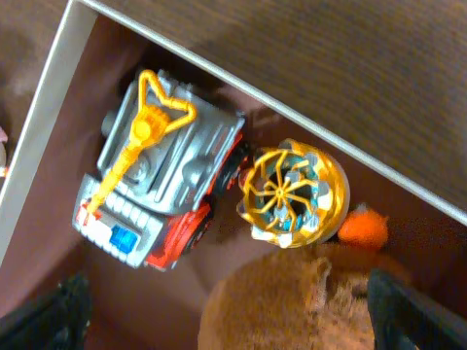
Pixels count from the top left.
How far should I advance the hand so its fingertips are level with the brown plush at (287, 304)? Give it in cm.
It's 2.9 centimeters.
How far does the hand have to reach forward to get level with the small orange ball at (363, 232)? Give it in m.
0.054 meters in the pointing direction.
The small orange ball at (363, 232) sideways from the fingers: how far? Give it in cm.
It comes to 6.8 centimeters to the right.
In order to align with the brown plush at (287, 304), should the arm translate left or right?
Right.
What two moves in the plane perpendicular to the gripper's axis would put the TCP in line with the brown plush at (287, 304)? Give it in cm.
It's 2.9 centimeters to the right and 3.7 centimeters down.
